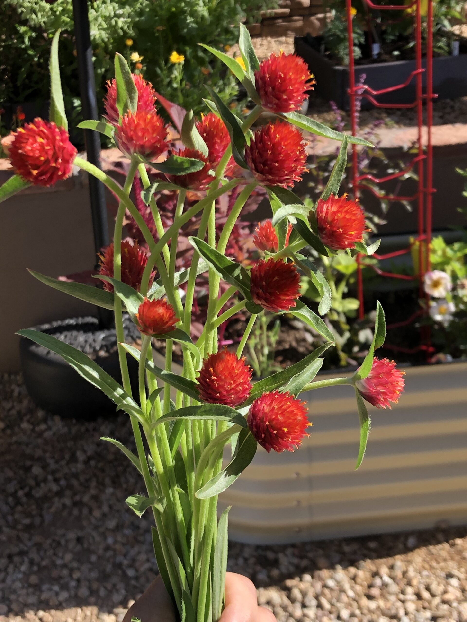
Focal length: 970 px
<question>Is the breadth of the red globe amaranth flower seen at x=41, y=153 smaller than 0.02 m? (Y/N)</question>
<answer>N</answer>
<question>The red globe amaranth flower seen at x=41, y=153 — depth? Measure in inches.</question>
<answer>Around 18.9 in.</answer>
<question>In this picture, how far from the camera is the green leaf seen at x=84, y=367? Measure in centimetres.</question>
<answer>About 52.9 cm.</answer>
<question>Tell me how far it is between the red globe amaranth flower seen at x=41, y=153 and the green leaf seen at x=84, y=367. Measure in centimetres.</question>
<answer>About 12.0 cm, straight-line.</answer>
